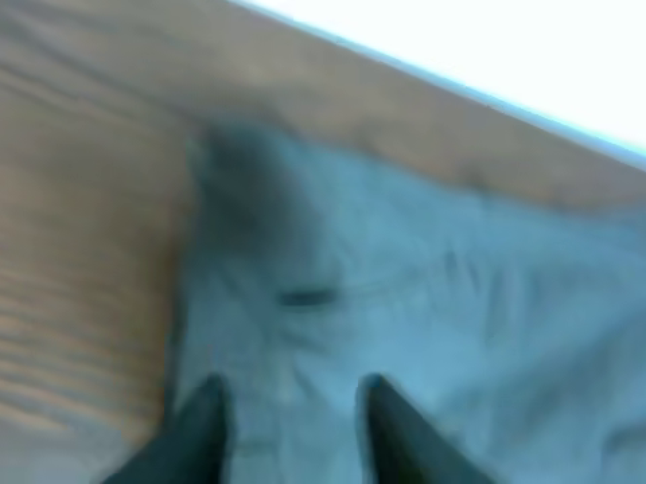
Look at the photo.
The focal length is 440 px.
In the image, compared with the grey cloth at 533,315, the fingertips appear lower.
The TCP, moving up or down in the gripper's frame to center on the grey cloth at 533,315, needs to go 15 cm down.
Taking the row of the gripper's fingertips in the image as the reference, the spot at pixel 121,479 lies below it.
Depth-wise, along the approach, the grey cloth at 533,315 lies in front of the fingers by 23 cm.
